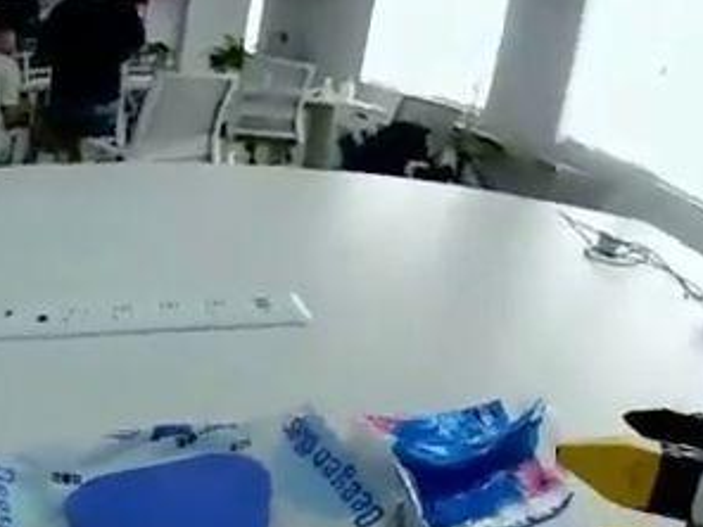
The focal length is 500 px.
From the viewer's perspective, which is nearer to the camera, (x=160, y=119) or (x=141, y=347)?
(x=141, y=347)

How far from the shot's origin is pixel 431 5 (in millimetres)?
3592

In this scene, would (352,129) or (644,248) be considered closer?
(644,248)

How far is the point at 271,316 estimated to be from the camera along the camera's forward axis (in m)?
0.440

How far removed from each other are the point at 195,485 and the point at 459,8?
3.799 metres

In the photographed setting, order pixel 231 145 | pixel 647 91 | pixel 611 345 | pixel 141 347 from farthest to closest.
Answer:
pixel 231 145, pixel 647 91, pixel 611 345, pixel 141 347

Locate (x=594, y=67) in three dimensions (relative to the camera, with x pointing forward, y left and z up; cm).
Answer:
(233.5, -131.4, 108.0)

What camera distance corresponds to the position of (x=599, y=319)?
620mm

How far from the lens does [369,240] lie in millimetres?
685

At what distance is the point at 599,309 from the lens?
2.142ft

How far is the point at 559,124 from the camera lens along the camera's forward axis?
8.447 feet

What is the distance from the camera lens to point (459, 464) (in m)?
0.277

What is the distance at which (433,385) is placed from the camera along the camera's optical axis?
0.393 m

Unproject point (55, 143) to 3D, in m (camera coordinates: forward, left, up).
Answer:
(2.136, 1.434, 0.645)

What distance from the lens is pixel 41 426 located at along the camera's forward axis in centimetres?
25.5

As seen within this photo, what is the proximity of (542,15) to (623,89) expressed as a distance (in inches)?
29.88

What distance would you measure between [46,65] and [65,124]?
0.331m

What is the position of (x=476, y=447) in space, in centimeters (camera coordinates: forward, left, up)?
(28.7, -7.9, -11.0)

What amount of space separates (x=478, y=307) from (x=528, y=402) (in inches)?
6.83

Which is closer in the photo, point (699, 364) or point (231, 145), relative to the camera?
point (699, 364)

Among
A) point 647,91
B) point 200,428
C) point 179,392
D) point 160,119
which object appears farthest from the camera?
point 647,91

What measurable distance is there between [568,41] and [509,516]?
9.366 feet

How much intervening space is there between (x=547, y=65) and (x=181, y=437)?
296.3 cm
